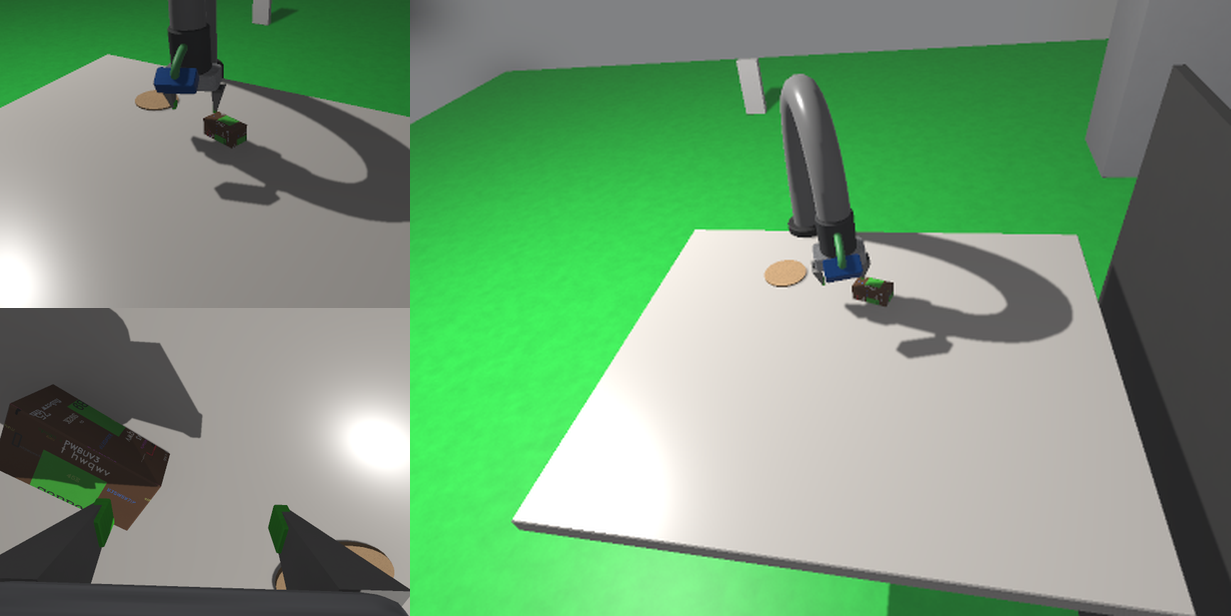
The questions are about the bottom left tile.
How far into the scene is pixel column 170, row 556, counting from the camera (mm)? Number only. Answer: 198
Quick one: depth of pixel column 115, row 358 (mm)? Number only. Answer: 120
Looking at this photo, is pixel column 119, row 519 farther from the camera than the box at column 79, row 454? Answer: Yes
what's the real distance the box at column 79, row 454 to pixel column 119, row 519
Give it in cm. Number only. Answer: 4.1
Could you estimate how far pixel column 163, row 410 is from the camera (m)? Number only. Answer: 0.134
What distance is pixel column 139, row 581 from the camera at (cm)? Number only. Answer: 21.7
